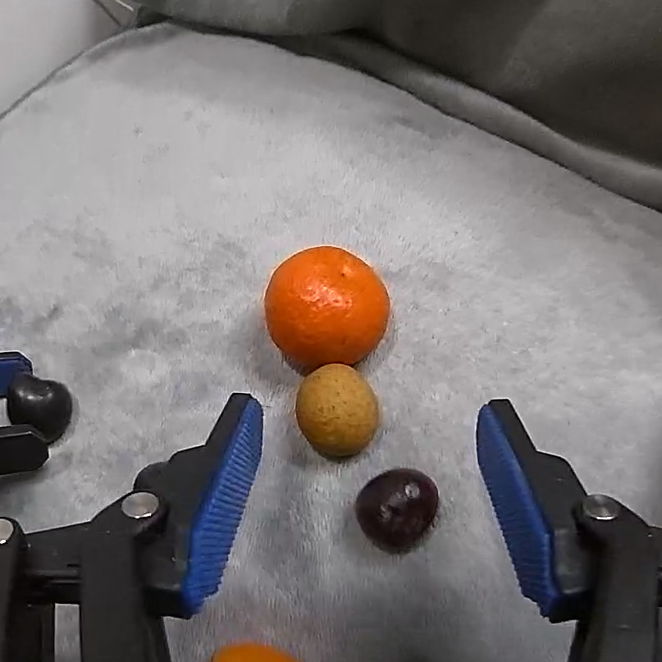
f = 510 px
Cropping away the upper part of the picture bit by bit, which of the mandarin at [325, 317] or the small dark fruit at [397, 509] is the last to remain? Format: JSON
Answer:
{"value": "the small dark fruit"}
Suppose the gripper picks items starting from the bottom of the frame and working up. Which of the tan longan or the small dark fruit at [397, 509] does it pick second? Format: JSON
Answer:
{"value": "the tan longan"}
